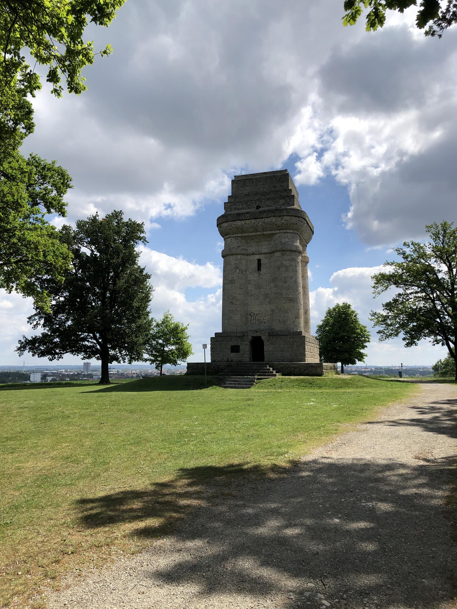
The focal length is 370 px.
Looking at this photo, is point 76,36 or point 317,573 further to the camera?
point 76,36

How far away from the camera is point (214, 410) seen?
43.4 ft

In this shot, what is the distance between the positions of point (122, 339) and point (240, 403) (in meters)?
22.4

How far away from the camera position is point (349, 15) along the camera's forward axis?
6.82 meters

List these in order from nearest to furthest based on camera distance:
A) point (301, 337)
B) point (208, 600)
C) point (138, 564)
1. point (208, 600)
2. point (138, 564)
3. point (301, 337)

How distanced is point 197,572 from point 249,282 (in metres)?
26.8

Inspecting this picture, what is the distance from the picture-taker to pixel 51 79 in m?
9.67

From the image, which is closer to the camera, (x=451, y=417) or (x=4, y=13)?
(x=4, y=13)

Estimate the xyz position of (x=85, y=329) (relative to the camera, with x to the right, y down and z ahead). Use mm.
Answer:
(-12679, 2225, 32594)

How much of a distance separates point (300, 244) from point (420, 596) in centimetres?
2859

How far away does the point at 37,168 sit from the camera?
65.5 ft

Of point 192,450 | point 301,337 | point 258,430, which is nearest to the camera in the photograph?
point 192,450

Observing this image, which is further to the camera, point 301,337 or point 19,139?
point 301,337

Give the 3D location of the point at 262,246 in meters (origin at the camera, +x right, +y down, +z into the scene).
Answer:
(2.77, -4.76, 29.97)

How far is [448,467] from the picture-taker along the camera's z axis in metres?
6.57

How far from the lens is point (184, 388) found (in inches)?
870

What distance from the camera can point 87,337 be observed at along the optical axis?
1347 inches

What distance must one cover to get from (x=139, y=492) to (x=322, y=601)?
333 centimetres

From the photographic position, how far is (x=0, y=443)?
8.95 meters

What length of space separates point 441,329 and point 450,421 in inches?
1009

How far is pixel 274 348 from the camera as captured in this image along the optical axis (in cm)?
2709

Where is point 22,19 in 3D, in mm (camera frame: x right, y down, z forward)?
(-4777, -6619, 8539)

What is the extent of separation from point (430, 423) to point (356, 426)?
7.36 ft
